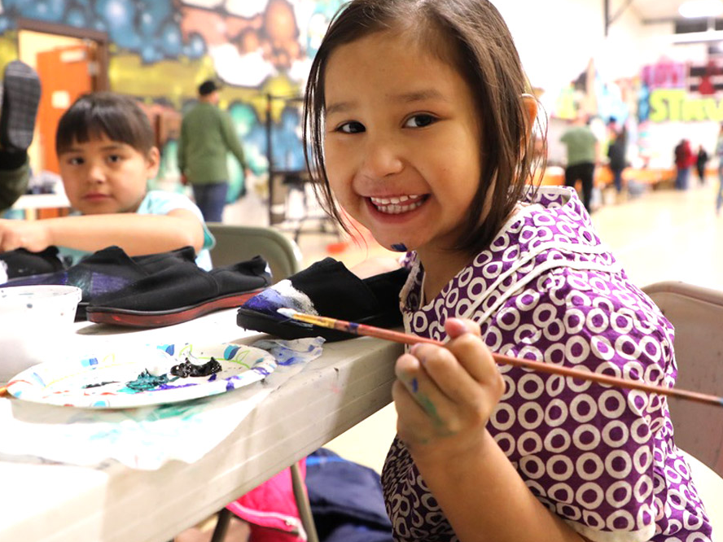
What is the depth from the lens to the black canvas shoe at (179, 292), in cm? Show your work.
Opposite edges: (88, 318), (268, 267)
Physical size across the view: about 25.9 cm
Size in the image = sqrt((268 - 88)^2 + (318 - 267)^2) = 187 px
Focal length: about 730 px
Distance = focal length * physical size / size in the image = 730 * 25.9 / 187 = 101.1 cm
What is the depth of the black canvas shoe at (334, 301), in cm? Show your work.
Opposite edges: (237, 310), (403, 321)
Physical size across the view: about 20.6 cm
Size in the image = sqrt((403 - 237)^2 + (321 - 310)^2) = 166 px
Distance = focal length * physical size / size in the image = 730 * 20.6 / 166 = 90.6 cm
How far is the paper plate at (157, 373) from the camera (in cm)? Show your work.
Opposite edges: (6, 388), (277, 364)
Physical size across the view: about 25.3 cm
Size in the image = sqrt((277 - 6)^2 + (388 - 364)^2) = 272 px
Distance = focal length * physical size / size in the image = 730 * 25.3 / 272 = 67.9 cm
